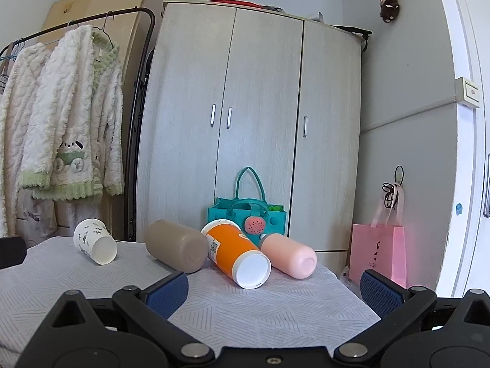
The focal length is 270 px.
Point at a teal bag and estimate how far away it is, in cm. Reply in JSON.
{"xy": [237, 209], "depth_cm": 105.0}
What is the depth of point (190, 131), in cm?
106.8
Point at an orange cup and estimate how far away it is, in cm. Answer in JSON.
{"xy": [237, 256], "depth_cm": 38.2}
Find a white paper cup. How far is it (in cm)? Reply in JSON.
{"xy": [91, 237], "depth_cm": 37.1}
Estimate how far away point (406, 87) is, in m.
0.921
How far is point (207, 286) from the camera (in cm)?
37.1
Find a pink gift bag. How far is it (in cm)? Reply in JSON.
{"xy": [378, 246], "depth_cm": 100.9}
